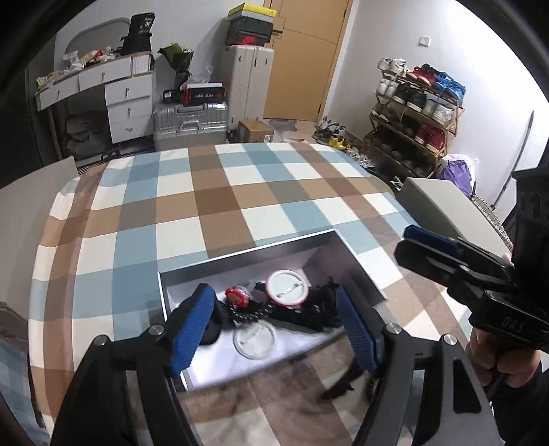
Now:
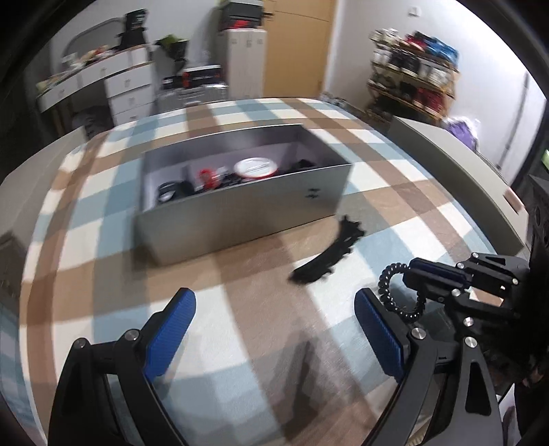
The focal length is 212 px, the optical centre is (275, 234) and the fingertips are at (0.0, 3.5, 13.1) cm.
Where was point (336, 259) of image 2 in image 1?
[357, 374]
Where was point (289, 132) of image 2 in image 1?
[321, 239]
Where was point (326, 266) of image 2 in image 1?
[349, 382]
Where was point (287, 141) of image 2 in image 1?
[316, 246]
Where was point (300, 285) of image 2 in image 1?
[327, 401]
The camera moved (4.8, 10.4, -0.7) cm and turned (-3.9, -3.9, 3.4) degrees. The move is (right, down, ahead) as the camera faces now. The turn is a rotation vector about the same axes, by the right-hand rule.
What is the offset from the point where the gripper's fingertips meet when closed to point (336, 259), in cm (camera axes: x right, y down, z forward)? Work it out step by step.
In image 1: (357, 374)
Lens distortion: too large to triangulate
Depth by eye ≈ 17.6 cm
Right of the camera ≈ 5.3 cm
Down from the camera ≈ 2.2 cm
From the fingertips = (right, down, depth) − fingertips = (5.3, 2.2, 17.6) − (0.0, 3.5, 13.1) = (5.3, -1.3, 4.5) cm
If I closed now, would that point be between the fingertips? no
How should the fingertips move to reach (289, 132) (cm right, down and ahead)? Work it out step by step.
In image 1: (321, 239)
Lens distortion: too large to triangulate
Depth by eye ≈ 22.6 cm
Right of the camera ≈ 1.7 cm
Down from the camera ≈ -11.9 cm
From the fingertips = (right, down, depth) − fingertips = (1.7, -11.9, 22.6) − (0.0, 3.5, 13.1) = (1.7, -15.4, 9.5) cm
If I closed now, would that point be between the fingertips? no
